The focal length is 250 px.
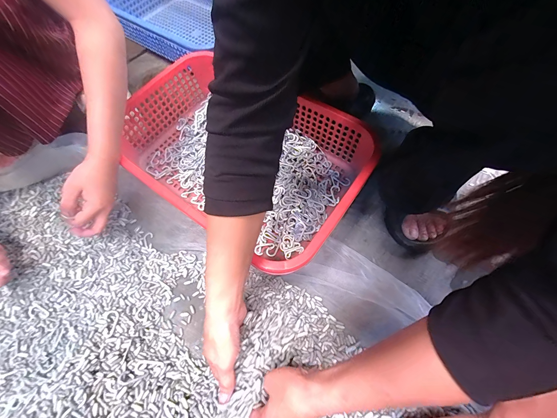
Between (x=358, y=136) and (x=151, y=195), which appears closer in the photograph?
(x=358, y=136)

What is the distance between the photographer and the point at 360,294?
374 millimetres

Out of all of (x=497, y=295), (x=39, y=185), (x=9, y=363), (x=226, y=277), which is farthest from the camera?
(x=39, y=185)

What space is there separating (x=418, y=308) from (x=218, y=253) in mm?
283

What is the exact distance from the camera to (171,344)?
0.384 m

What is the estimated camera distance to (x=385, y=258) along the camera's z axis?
0.422 metres

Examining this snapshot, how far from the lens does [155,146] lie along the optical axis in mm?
555

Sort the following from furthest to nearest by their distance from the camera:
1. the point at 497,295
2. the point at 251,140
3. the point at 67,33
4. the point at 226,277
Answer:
the point at 67,33, the point at 226,277, the point at 251,140, the point at 497,295

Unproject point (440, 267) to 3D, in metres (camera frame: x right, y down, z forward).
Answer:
(0.274, 0.098, 0.415)

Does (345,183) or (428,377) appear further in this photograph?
(345,183)

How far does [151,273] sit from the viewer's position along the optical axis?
0.421 m

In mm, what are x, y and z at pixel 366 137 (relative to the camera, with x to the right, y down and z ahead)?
(150, -122, 421)

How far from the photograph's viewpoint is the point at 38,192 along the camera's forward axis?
0.507 m

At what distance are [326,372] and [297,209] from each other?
0.256 meters

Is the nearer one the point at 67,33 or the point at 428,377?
the point at 428,377

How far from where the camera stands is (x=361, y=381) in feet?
0.699

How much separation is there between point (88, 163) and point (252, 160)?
292 millimetres

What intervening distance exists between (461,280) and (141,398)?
0.506 metres

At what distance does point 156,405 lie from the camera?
1.076 ft

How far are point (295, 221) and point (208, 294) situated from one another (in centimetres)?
20.8

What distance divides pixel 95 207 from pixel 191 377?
11.43 inches

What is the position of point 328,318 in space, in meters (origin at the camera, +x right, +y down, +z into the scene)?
(0.078, 0.170, 0.381)

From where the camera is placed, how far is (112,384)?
32.7cm
